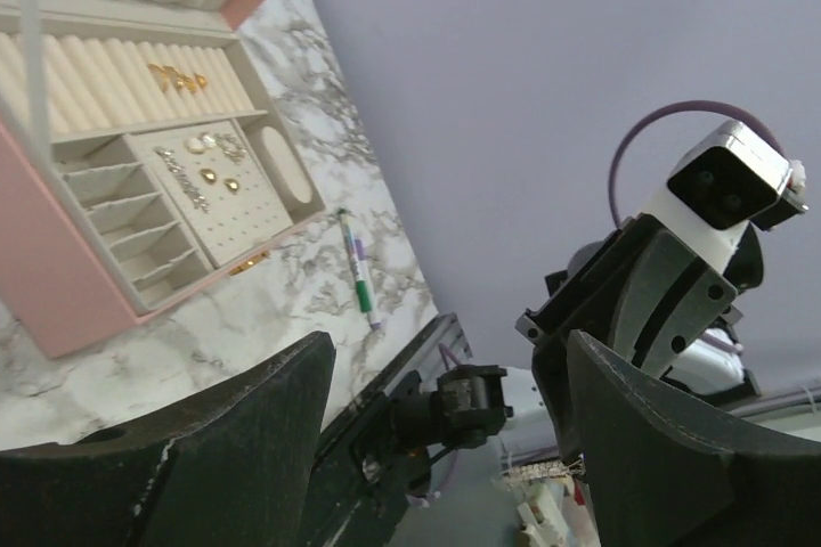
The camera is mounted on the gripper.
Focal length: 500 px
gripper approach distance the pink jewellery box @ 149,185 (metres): 0.16
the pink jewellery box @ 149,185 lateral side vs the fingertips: left
